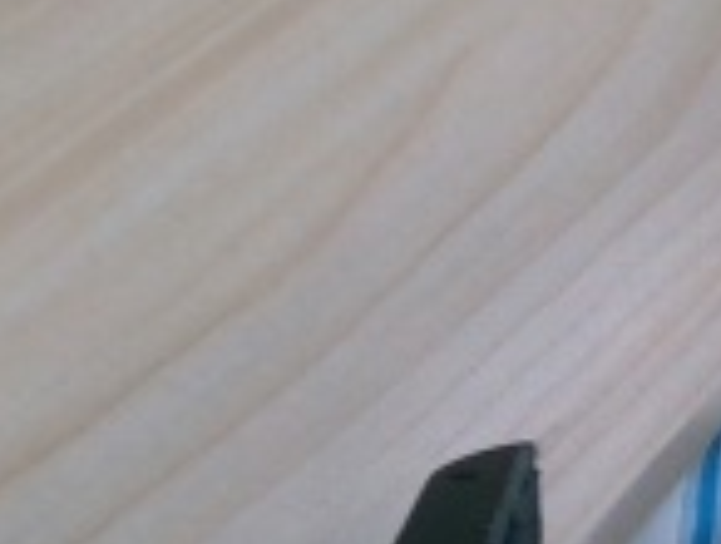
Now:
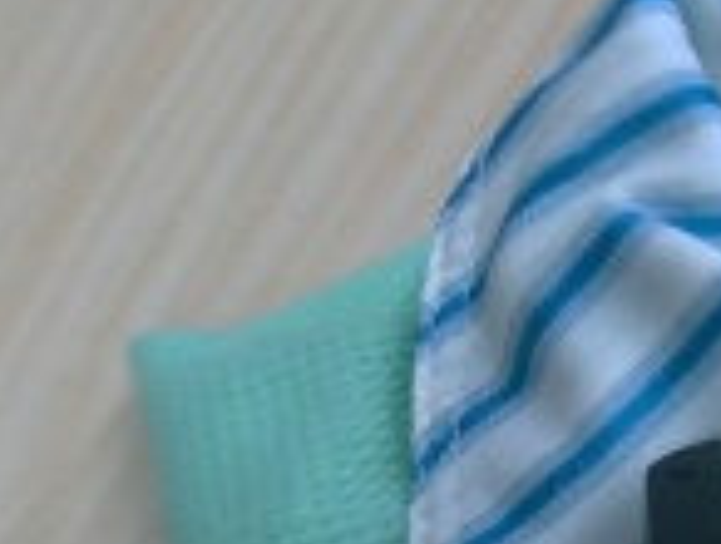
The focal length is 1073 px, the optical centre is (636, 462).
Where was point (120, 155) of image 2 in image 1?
out of view
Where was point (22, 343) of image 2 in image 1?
out of view
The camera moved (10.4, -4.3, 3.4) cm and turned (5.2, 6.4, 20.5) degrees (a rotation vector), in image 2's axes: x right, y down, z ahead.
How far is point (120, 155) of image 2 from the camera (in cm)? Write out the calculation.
Match in image 1: out of view, so can't triangulate
Depth: about 19.1 cm
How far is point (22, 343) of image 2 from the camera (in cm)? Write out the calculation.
Match in image 1: out of view, so can't triangulate
Depth: about 16.9 cm
